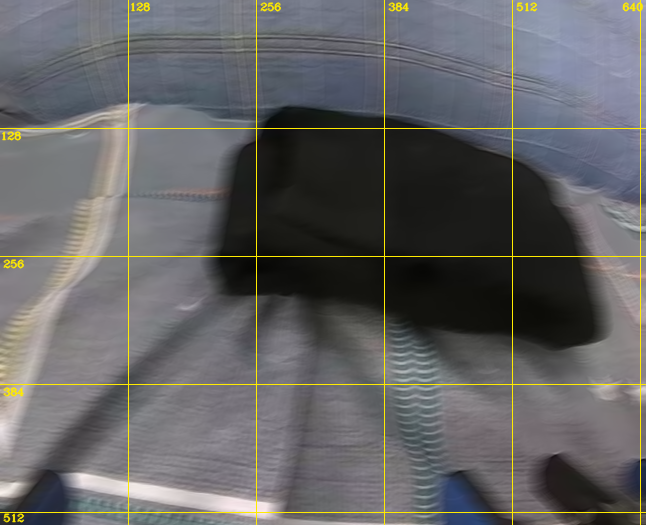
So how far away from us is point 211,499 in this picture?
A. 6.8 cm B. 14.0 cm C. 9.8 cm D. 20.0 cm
B.
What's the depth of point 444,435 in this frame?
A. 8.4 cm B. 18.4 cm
B.
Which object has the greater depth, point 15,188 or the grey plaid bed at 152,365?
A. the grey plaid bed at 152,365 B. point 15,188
B.
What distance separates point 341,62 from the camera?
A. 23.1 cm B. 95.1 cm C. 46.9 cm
C.
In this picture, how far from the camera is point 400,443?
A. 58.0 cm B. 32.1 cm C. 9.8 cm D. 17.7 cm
D.
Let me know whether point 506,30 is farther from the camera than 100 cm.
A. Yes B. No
B.
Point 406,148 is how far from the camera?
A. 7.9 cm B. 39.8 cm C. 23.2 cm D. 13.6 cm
C.
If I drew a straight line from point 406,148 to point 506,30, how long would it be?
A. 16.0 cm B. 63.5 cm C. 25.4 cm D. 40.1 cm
D.
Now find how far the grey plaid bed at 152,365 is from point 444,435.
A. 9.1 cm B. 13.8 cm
B.
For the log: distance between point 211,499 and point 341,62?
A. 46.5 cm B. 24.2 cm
A.
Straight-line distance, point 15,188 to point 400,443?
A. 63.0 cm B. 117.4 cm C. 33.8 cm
C.
